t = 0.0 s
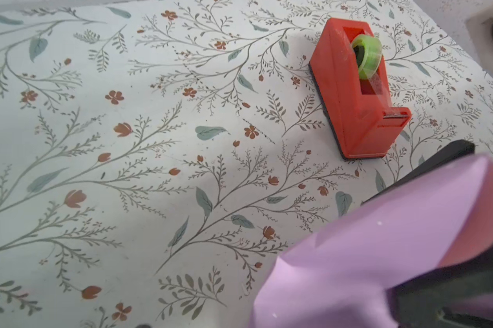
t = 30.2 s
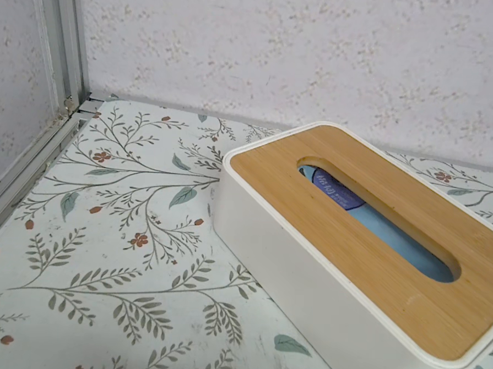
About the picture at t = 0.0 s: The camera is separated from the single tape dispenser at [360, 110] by 0.272 m.
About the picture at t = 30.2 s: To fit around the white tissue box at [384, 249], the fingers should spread 0.123 m.
